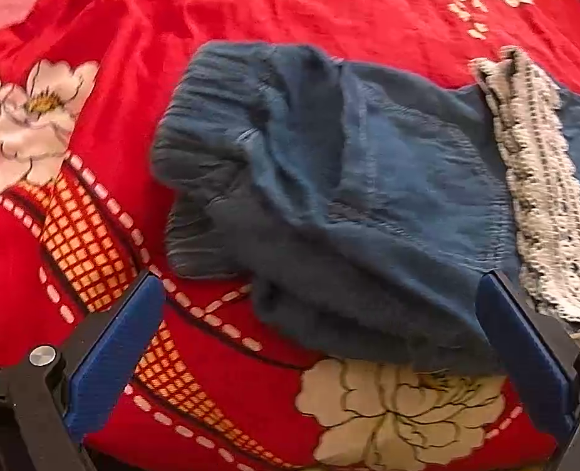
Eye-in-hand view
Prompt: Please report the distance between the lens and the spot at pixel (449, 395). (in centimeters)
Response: 15.2

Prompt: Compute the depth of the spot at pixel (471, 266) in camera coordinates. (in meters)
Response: 0.168

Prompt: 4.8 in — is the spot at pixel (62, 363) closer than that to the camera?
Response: Yep

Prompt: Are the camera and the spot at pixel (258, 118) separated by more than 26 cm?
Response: Nope

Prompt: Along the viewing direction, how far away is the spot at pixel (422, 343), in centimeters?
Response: 14.0

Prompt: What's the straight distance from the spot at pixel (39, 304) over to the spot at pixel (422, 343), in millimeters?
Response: 150

